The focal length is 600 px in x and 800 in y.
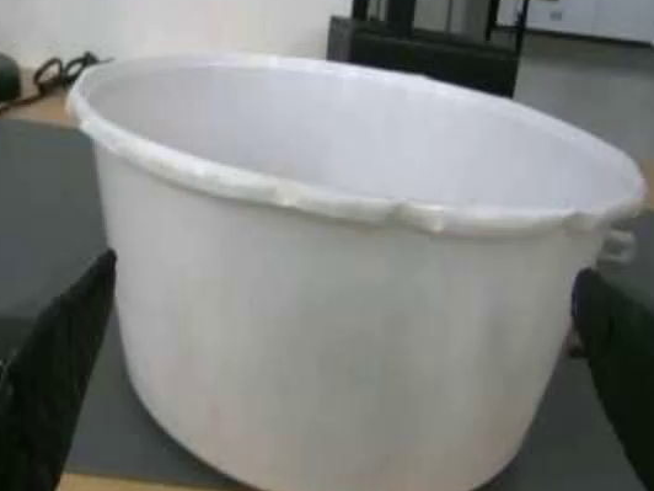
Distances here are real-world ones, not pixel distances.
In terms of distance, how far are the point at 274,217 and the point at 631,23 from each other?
3.094 meters

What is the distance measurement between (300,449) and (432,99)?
19.7 centimetres

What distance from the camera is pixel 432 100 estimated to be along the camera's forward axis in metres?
0.351

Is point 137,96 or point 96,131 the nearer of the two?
point 96,131

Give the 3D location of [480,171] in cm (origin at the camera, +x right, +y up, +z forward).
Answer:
(8.1, 2.9, 32.4)

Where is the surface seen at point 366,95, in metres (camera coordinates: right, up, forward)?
(0.023, 0.067, 0.365)

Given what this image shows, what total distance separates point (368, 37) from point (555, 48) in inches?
103.61

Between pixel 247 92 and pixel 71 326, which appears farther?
pixel 247 92

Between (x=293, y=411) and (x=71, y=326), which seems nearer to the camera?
(x=71, y=326)

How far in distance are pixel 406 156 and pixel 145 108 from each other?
14.8 cm

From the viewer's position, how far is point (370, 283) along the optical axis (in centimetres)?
17.9

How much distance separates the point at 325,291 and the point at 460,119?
0.186 m

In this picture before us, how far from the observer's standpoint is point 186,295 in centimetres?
19.7

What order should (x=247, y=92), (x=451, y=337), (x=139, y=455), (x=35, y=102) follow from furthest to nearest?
(x=35, y=102) > (x=247, y=92) > (x=139, y=455) > (x=451, y=337)

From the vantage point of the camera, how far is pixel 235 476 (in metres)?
0.222

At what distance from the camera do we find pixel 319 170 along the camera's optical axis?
1.187ft

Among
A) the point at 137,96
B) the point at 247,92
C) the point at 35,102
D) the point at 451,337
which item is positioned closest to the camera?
the point at 451,337

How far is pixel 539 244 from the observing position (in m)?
0.187

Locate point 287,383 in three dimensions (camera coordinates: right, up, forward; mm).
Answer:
(-13, -34, 197)

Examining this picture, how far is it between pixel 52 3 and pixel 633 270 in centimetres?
71.2

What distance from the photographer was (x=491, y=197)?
315mm

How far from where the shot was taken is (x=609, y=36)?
9.299ft

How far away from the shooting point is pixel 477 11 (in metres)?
2.837
